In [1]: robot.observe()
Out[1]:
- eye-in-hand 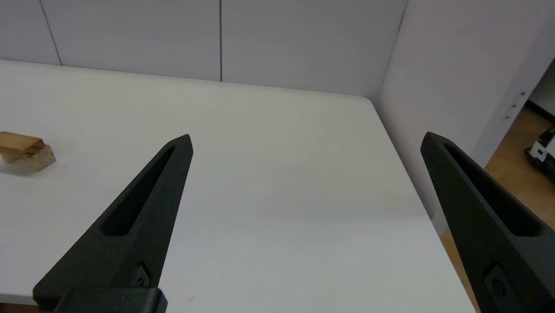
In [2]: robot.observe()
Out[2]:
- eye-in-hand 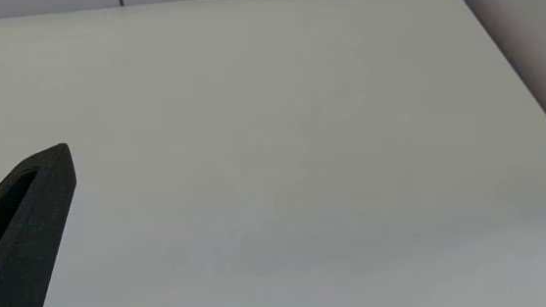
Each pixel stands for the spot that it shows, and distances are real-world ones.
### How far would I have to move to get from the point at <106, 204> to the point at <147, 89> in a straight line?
I get 15.6 centimetres.

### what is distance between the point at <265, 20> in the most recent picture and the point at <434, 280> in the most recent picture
That's roughly 37.6 centimetres.

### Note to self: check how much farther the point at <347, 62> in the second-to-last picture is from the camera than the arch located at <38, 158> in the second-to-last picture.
It's 28.1 centimetres deeper.

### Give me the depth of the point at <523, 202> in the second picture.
It's about 39.9 centimetres away.

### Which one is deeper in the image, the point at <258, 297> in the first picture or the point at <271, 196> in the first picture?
Farther: the point at <271, 196> in the first picture

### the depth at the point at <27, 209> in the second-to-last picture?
Maybe 34.8 centimetres.

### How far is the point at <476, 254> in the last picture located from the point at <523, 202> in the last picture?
Close to 5.9 centimetres.

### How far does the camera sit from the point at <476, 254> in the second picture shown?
Looks like 36.5 centimetres.

